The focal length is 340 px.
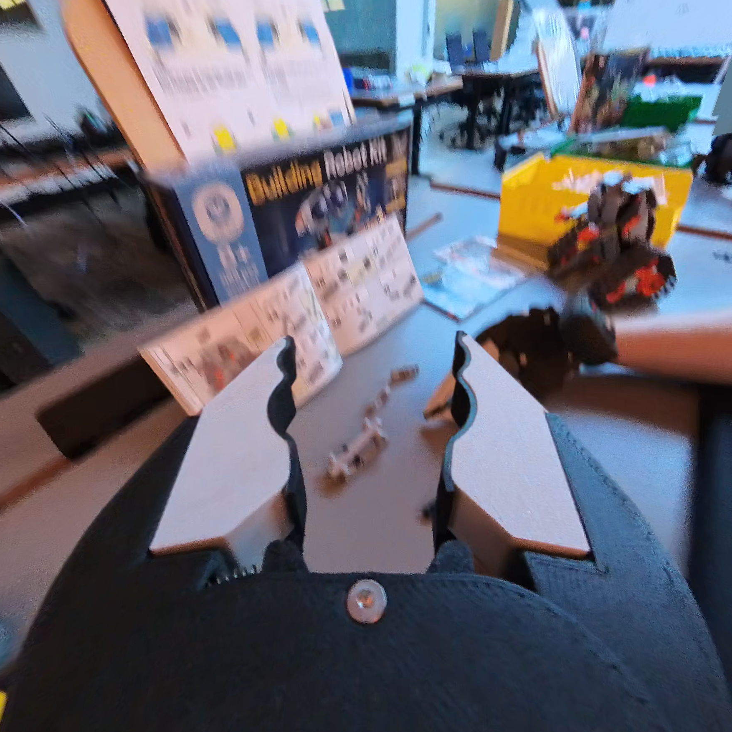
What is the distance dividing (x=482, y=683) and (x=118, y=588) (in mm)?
57

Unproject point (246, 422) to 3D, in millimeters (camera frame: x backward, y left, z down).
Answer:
(-89, 31, 15)

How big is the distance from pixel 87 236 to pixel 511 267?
3346 mm

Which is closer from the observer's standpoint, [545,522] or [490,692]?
[490,692]

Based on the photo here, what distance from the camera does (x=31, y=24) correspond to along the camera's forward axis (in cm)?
286.6

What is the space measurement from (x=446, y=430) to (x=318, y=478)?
140 millimetres

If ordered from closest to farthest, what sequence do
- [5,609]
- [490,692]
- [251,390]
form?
[490,692] < [251,390] < [5,609]

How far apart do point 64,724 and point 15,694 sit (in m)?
0.012

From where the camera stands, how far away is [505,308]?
0.505m

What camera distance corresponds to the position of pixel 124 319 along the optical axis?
184.4 centimetres

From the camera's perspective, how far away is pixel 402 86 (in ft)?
8.303

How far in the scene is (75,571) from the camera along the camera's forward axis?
60 millimetres

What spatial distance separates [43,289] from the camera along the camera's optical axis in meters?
2.120

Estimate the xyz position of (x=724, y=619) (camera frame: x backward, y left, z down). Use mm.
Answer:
(-211, -234, 165)

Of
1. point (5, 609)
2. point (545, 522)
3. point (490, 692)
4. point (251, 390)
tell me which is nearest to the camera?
point (490, 692)

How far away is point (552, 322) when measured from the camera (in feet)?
1.015

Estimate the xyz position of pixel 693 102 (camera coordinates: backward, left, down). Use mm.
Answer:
(-1218, -1229, -990)

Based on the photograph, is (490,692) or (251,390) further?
(251,390)

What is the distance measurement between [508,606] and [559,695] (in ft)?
0.033

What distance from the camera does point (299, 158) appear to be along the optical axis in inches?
13.08

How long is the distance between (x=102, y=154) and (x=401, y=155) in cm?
134.5

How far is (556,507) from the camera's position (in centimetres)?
6.6

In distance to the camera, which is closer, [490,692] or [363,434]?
[490,692]
